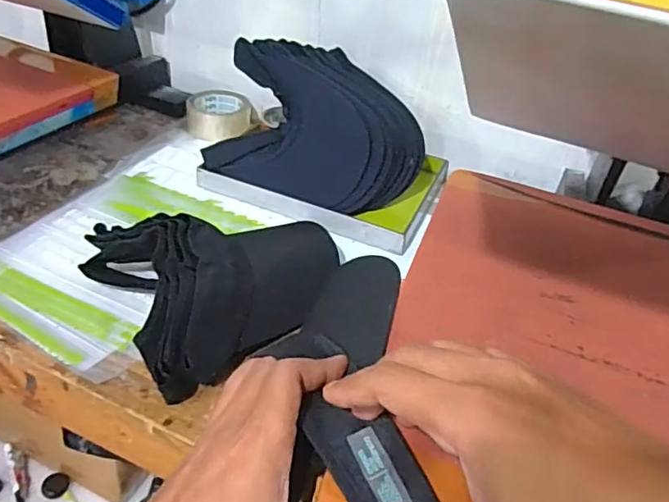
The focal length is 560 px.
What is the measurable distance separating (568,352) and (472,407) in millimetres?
188

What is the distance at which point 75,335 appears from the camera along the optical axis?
54.1 cm

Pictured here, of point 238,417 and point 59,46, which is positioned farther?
point 59,46

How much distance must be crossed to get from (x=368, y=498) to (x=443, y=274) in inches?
7.45

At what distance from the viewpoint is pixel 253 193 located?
740 millimetres

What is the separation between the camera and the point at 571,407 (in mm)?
239

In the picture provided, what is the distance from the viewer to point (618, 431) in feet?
0.767

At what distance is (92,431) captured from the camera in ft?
1.847

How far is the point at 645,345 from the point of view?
0.400 metres

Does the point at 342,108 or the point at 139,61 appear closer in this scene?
the point at 342,108

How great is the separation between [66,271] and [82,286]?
0.111ft

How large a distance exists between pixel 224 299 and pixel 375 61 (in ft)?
1.463

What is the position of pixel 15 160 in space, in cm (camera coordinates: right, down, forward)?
(-44.2, -12.7, 76.5)

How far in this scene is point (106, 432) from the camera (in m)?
0.559

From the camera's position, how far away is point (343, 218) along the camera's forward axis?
70.2 centimetres

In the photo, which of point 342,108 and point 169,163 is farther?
point 169,163

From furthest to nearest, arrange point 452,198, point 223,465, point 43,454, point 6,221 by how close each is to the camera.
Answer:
point 43,454
point 6,221
point 452,198
point 223,465

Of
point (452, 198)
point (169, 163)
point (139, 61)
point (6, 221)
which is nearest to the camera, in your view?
point (452, 198)

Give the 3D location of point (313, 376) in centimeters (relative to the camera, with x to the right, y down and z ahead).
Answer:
(-1.2, 7.2, 33.4)

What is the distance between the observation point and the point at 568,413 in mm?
234

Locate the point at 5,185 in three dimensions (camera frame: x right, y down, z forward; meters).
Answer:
(-0.430, -0.087, 0.725)

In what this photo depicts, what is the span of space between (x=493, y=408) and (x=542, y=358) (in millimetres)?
169

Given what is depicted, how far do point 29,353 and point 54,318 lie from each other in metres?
0.043
